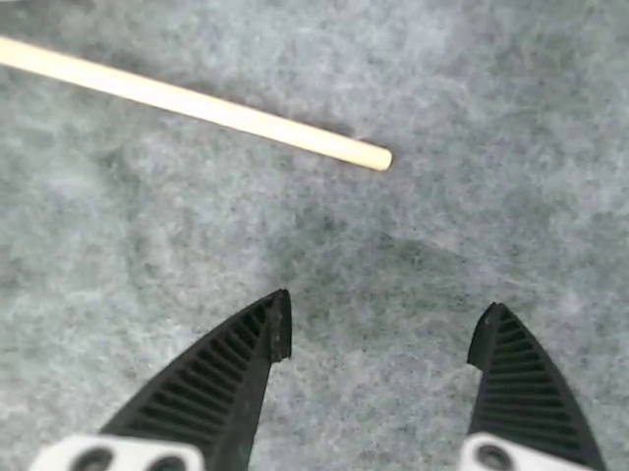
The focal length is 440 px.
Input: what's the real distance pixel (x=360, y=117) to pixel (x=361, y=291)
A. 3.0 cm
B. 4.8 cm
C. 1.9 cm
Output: B.
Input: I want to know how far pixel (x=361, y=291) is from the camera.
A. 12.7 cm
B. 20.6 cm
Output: A.
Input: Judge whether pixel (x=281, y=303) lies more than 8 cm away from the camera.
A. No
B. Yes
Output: B.
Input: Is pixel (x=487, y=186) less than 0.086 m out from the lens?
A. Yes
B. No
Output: B.
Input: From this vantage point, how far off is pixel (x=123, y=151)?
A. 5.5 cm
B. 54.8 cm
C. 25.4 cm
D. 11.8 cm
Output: D.
